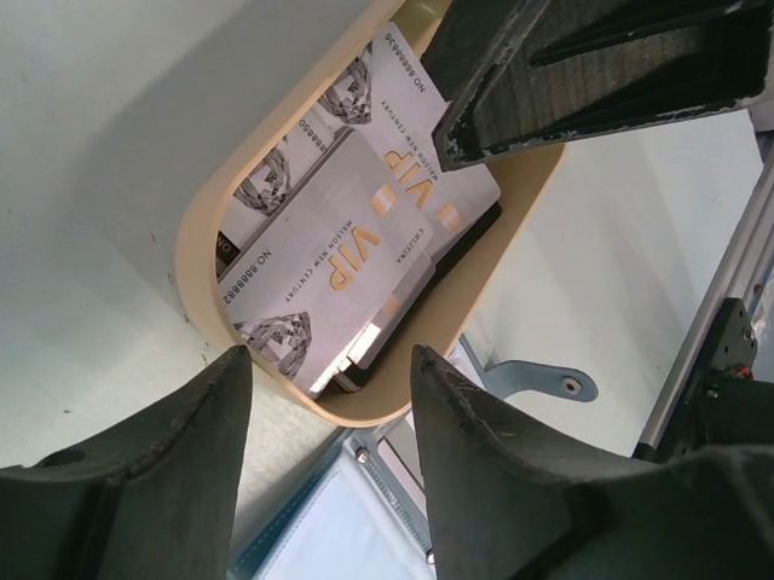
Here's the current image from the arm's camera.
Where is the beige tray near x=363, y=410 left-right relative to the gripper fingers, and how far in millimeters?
Right: 11mm.
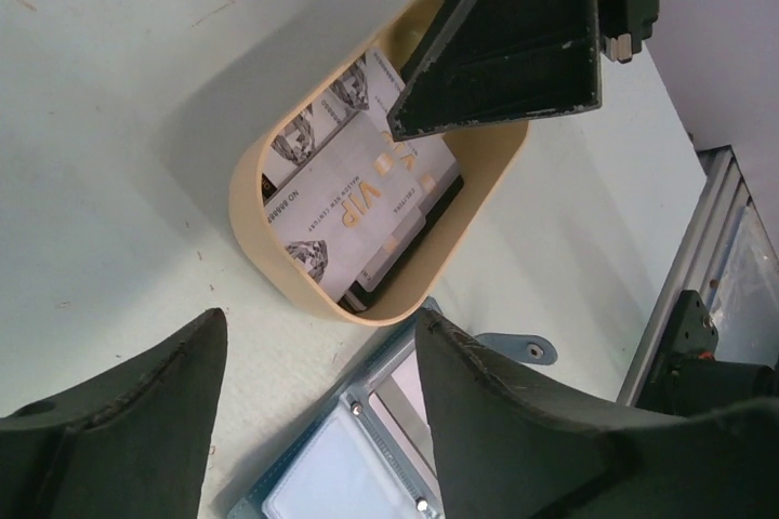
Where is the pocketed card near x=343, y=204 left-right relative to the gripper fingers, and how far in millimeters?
Right: 10mm.
